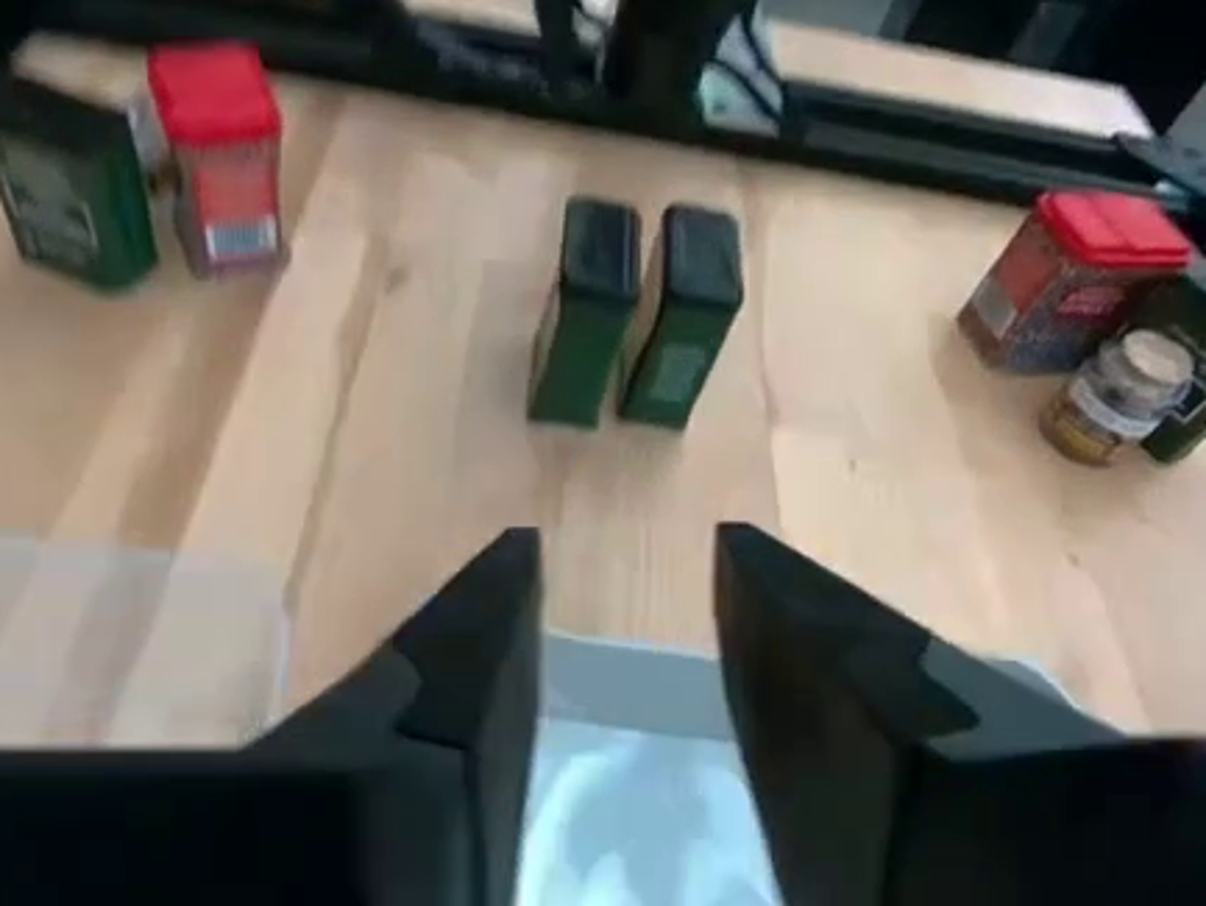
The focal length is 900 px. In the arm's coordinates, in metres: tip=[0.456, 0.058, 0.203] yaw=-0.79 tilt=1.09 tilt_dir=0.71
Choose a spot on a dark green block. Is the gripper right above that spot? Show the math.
Dark green block: pixel (697, 260)
Spot straight below the gripper: below the image
Gap right in the image ≈ 0.069 m
Gap up in the image ≈ 0.217 m
Image right, in the arm's axes = (cos(yaw), sin(yaw)) = (cos(-0.79), sin(-0.79)) = (0.704, -0.710)
Image up, in the arm's axes = (-sin(yaw), cos(yaw)) = (0.710, 0.704)
Move = gap right * image right + gap up * image up = 0.069 * (0.704, -0.710) + 0.217 * (0.710, 0.704) = (0.203, 0.104) m
Goal = tip + move = (0.456, 0.058) + (0.203, 0.104) = (0.659, 0.162) m
Distance to move = sqrt(0.203^2 + 0.104^2) = 0.228 m
Lined up (within 0.02 m)? 0.228 >= 0.02, so no
